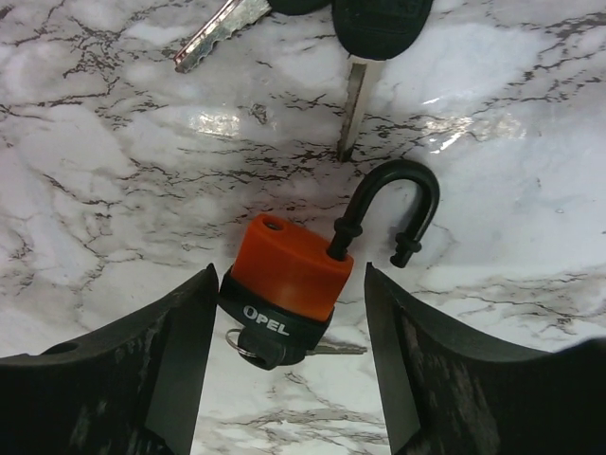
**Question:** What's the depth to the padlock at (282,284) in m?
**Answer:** 0.14 meters, roughly.

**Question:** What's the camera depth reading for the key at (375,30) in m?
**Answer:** 0.10 meters or so.

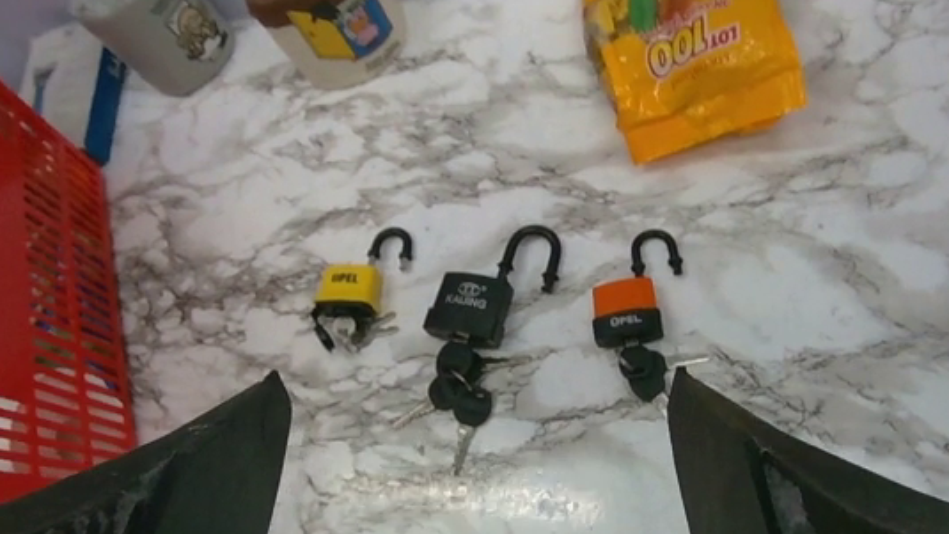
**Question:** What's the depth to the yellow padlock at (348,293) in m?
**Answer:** 0.54 meters, roughly.

